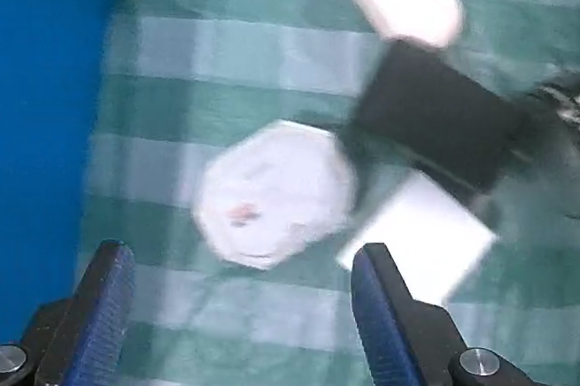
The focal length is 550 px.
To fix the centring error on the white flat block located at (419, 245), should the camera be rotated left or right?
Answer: right
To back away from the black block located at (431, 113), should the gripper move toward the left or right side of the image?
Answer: left
